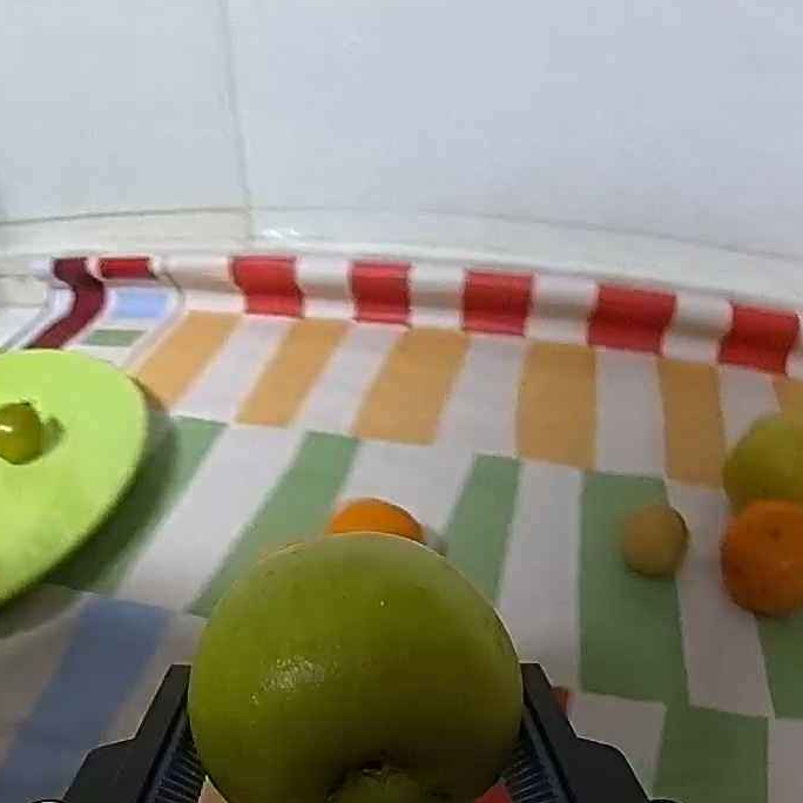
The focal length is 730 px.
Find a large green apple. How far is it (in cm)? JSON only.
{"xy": [356, 689], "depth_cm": 8.6}
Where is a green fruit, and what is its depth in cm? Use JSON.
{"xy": [781, 463], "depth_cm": 24.0}
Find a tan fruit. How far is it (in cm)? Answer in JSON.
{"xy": [652, 539], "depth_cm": 24.4}
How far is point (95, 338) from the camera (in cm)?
43.0
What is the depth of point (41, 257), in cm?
45.3
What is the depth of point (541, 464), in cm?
30.6
